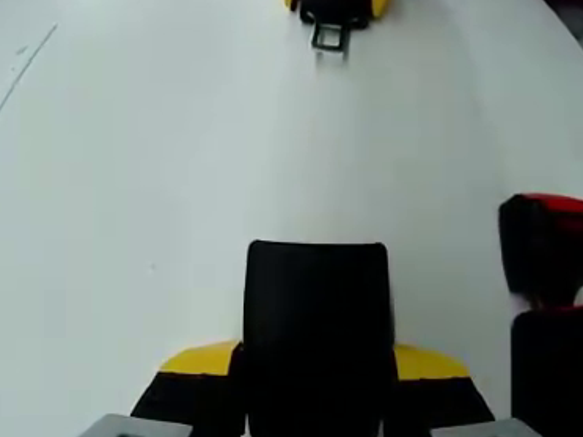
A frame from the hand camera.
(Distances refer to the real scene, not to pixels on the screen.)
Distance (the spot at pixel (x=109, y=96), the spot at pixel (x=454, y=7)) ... 29.0 centimetres.
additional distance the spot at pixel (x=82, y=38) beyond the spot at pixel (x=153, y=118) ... 5.2 centimetres.
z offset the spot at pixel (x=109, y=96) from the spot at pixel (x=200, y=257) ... 4.8 centimetres.
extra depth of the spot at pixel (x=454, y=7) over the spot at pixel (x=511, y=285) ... 9.2 centimetres.
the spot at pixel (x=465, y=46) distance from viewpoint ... 19.8 centimetres.
